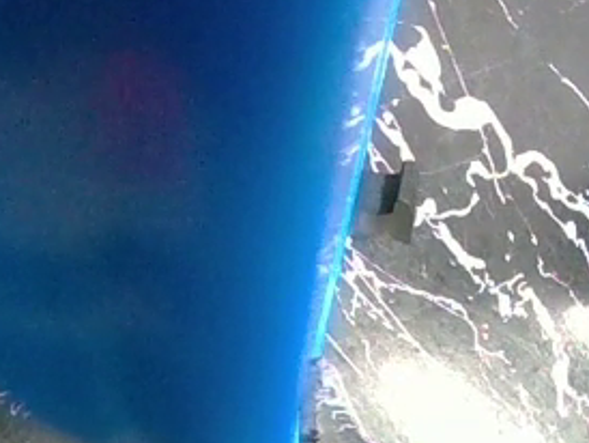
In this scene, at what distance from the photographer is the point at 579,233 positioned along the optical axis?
0.333 meters

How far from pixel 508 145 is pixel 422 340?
0.270 ft

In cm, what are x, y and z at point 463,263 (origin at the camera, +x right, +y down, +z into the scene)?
(5.7, 1.4, 28.8)

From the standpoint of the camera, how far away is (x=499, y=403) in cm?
29.8

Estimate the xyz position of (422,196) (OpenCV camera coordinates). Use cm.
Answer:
(4.2, -0.8, 27.6)

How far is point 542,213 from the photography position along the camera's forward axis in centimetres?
31.8

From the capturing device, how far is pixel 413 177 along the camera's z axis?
0.901ft

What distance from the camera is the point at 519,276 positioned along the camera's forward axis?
0.307 meters

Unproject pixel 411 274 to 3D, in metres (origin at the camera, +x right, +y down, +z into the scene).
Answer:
(0.038, 0.017, 0.272)

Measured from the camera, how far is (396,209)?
26.9 cm

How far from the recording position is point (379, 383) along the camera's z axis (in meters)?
0.099

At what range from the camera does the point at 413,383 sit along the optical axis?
0.890ft

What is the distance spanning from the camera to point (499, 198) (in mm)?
302
